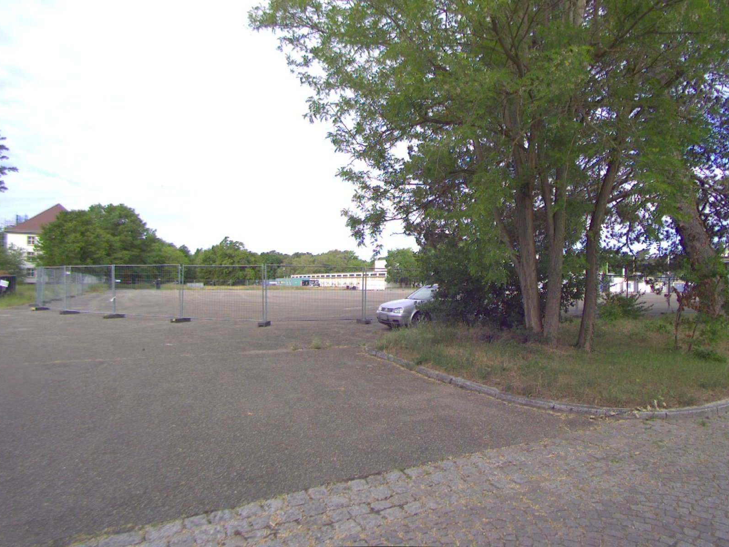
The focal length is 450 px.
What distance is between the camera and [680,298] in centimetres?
831

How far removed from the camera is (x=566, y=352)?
26.5ft

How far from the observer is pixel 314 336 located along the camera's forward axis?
36.8ft

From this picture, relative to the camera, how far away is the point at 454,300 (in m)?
12.1

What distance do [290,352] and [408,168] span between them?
193 inches

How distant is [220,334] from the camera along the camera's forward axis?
1212cm

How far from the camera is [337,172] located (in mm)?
9537

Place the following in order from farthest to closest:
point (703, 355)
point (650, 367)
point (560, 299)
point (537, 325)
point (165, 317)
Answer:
point (165, 317), point (560, 299), point (537, 325), point (703, 355), point (650, 367)

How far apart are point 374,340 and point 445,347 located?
229 centimetres

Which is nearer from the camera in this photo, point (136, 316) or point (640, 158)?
point (640, 158)

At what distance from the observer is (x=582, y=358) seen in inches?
304

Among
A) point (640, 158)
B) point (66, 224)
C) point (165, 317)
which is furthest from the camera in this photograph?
point (66, 224)

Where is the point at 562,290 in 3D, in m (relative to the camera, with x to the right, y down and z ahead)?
(4.63, 0.38, 10.21)

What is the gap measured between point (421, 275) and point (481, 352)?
414cm

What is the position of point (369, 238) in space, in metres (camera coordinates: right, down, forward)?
(0.13, -0.86, 11.43)

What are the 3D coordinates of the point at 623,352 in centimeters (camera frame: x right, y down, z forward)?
(490, 144, 823)

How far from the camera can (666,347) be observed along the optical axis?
8.34 m

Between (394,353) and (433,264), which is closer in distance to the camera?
(394,353)

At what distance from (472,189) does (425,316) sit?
23.8 ft

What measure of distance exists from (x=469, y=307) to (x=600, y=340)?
3.18 metres

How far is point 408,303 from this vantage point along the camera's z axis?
13.5m

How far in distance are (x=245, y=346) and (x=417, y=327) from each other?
396 centimetres

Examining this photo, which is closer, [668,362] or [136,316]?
[668,362]
